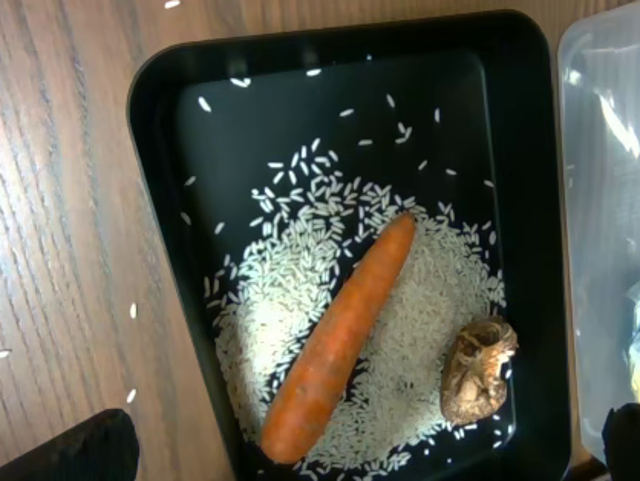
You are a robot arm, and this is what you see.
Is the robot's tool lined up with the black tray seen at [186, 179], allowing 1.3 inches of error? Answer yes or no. no
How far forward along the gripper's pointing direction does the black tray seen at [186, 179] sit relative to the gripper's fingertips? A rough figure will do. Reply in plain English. Approximately 5 inches.
